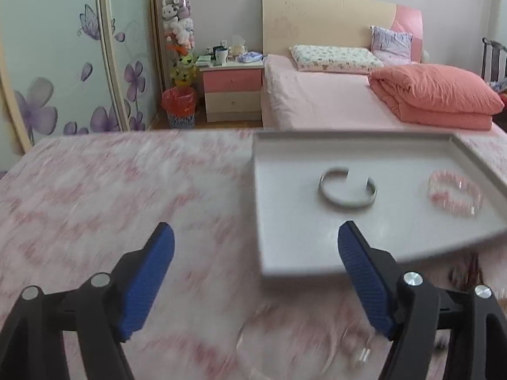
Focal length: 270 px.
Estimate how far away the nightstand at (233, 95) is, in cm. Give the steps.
Physical size ≈ 45.4 cm
Edges: (232, 61), (235, 120)
Size in pixels = √((235 − 232)² + (120 − 61)²) = 59 px
Depth = focal length × physical size / size in pixels = 270 × 45.4 / 59 = 207.8 cm
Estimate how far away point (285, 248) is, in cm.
22.7
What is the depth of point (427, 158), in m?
0.344
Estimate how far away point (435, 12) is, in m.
1.881
